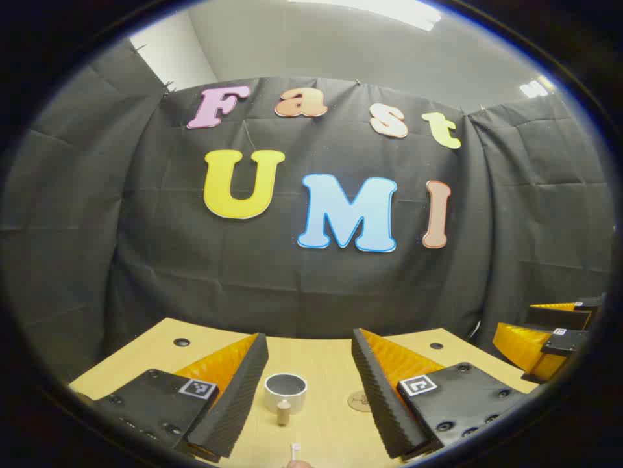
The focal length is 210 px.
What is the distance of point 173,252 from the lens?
0.72 metres

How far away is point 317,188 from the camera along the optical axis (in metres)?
0.78

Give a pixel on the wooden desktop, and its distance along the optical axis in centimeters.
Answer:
(328,364), 51.5 centimeters

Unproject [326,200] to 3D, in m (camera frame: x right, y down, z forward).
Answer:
(0.058, -0.144, 0.776)

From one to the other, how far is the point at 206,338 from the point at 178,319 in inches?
10.53

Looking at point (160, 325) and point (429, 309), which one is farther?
point (429, 309)

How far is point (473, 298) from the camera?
2.480 ft

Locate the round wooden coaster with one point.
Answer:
(359,402)

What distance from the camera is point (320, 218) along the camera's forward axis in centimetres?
77.0

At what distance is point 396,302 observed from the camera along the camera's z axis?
2.475 ft

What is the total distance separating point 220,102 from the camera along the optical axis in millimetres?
791

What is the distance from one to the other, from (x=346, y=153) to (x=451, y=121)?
2.449ft

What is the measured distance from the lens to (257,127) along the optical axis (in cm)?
78.9

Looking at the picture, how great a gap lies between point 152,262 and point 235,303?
430mm

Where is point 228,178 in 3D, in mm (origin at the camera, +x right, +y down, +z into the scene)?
(-334, -259, 771)

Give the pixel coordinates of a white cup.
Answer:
(285,388)

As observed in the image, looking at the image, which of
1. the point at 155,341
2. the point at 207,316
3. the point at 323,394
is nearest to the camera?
the point at 323,394

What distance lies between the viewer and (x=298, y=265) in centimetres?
75.6

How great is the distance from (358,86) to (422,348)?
4.583 ft

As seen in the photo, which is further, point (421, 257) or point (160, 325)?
point (421, 257)
